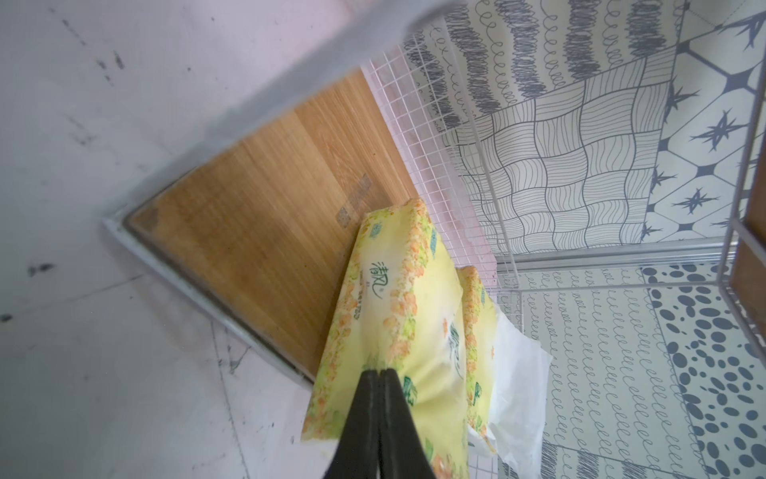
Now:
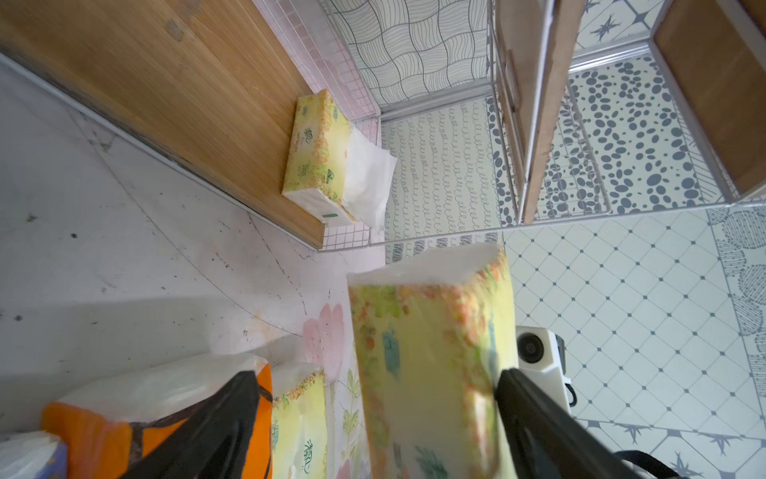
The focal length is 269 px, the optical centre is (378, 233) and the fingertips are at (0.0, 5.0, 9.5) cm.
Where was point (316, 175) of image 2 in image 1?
[463, 393]
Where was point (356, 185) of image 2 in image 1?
[500, 395]
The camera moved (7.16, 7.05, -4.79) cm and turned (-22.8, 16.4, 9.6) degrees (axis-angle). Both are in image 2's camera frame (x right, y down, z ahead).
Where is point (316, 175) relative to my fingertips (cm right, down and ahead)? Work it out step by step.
In image 1: (463, 393)
Lens distortion: small, but non-square pixels can throw off triangulation
Depth by eye ≈ 27.1 cm
Right of the camera ≈ -6.2 cm
Down from the camera ≈ -5.5 cm
From the fingertips = (right, down, depth) - fingertips = (-6.2, -5.5, 27.1) - (0.0, 5.0, 9.5) = (-6.2, -10.5, 17.6) cm
Between the fingers? no
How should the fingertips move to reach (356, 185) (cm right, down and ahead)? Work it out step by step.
In image 1: (500, 395)
Lens distortion: small, but non-square pixels can throw off triangulation
Depth by eye ≈ 33.8 cm
Right of the camera ≈ -2.7 cm
Down from the camera ≈ -5.7 cm
From the fingertips = (right, down, depth) - fingertips = (-2.7, -5.7, 33.8) - (0.0, 5.0, 9.5) = (-2.7, -10.7, 24.3) cm
Between the fingers? no
